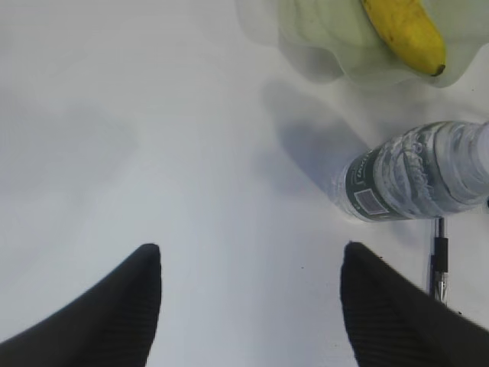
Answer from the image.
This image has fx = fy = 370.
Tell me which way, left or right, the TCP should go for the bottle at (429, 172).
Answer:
right
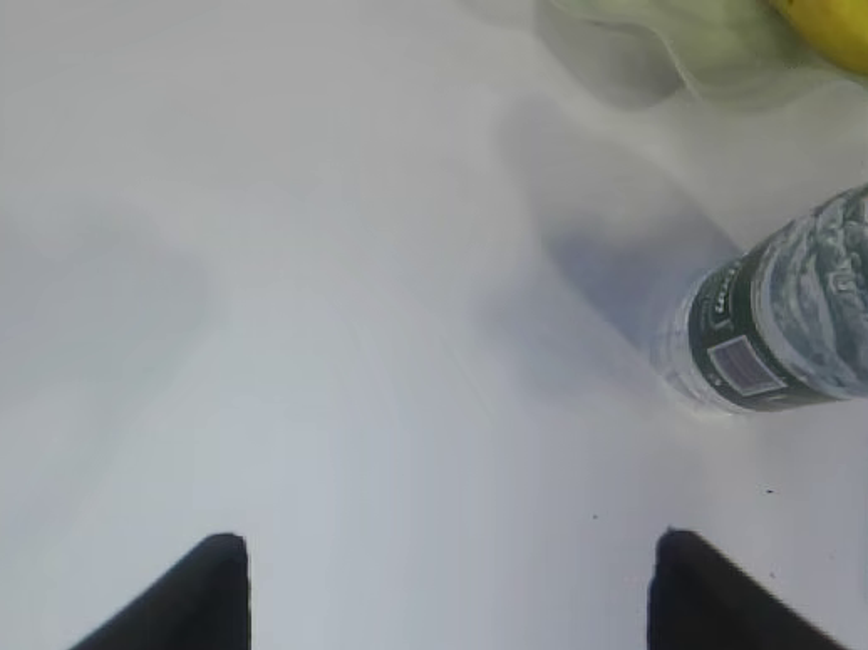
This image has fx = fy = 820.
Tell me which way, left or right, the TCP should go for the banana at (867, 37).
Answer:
right
